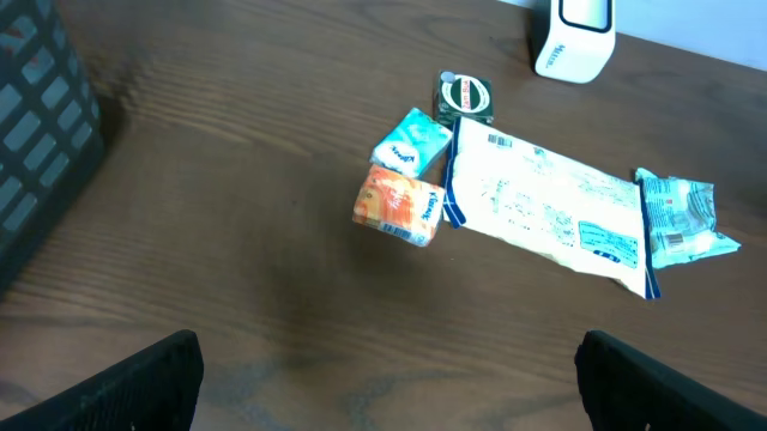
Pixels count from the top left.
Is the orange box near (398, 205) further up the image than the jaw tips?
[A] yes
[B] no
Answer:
A
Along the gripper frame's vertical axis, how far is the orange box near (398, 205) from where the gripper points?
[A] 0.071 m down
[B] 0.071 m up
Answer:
A
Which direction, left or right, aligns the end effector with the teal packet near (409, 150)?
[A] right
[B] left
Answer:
A
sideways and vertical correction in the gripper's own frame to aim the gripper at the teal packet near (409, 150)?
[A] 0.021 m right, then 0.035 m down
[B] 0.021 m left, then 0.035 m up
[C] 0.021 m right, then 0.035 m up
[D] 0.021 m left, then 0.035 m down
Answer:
A
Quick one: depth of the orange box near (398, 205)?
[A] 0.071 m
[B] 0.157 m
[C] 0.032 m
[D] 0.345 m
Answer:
D
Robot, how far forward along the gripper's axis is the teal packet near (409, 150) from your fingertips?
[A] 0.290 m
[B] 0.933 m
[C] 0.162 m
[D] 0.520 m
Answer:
A
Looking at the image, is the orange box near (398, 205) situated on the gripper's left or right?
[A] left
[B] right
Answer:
B
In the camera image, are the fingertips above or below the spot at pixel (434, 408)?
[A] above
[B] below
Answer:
A
